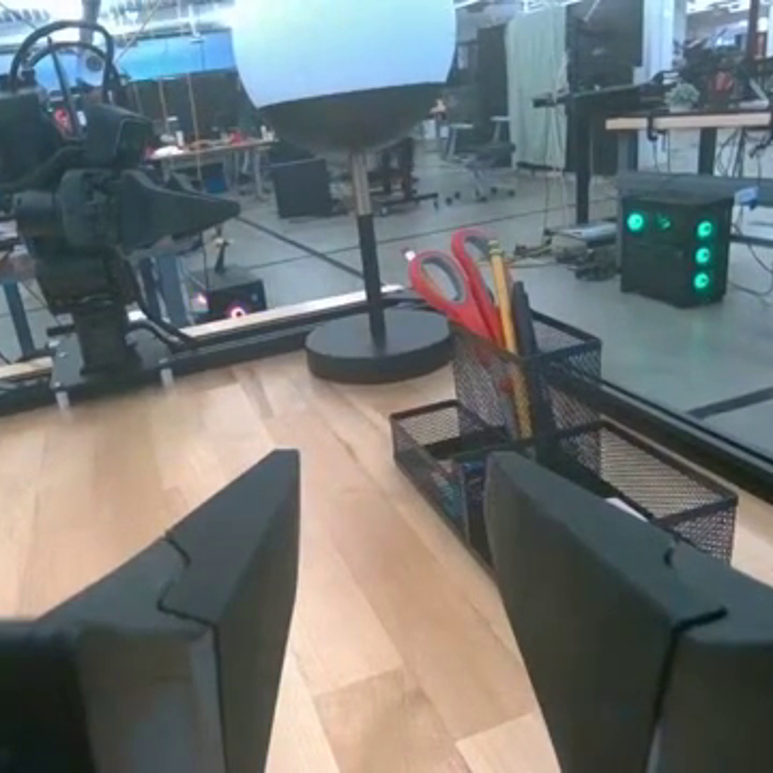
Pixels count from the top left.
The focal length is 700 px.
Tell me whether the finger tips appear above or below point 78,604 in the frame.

Above

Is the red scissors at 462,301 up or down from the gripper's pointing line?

Down

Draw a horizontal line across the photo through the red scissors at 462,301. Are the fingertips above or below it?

Below

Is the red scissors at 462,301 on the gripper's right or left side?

Right

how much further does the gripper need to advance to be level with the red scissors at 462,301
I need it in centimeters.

36.9 centimeters

